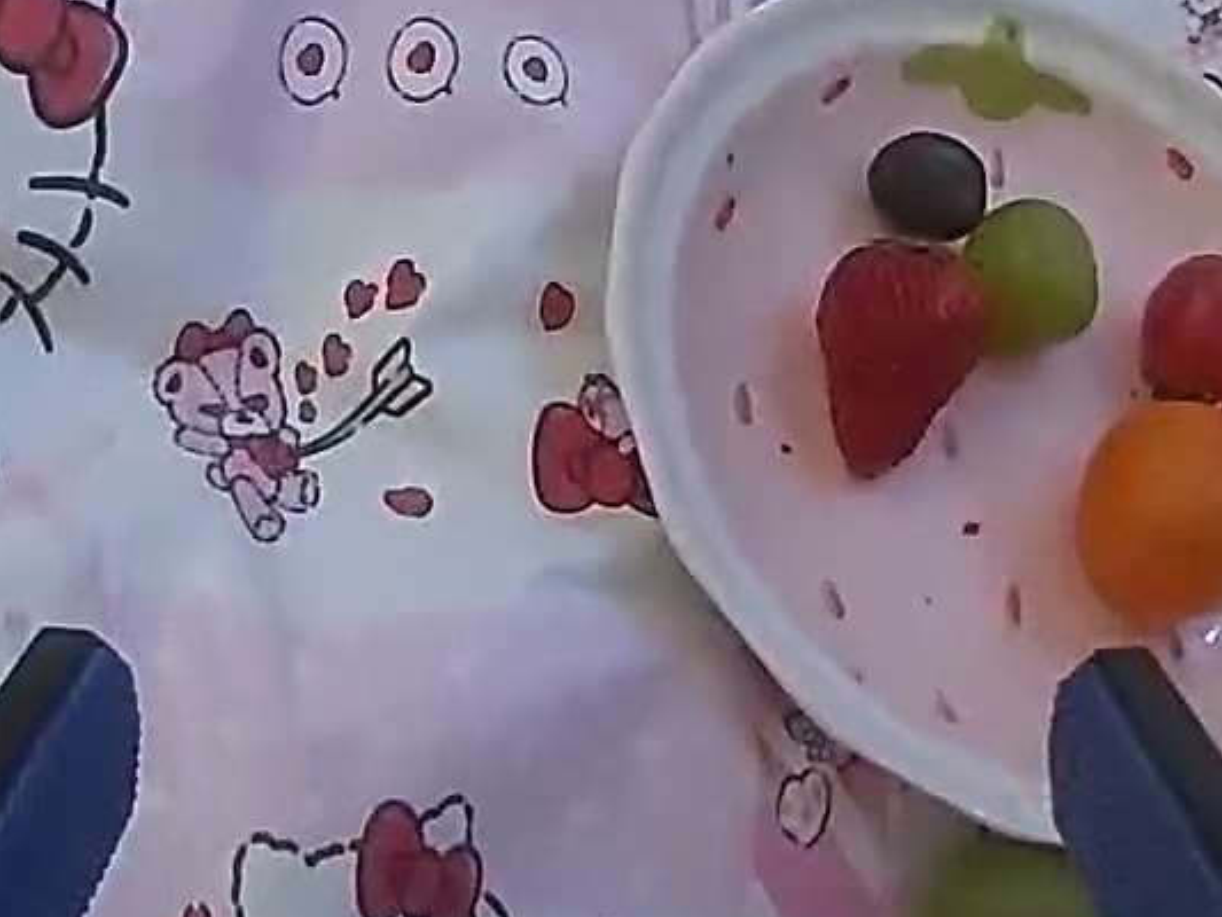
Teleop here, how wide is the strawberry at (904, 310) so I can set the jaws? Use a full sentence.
The breadth of the strawberry at (904, 310) is about 33mm.
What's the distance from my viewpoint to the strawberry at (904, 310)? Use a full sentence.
The strawberry at (904, 310) sits 265mm from the camera.
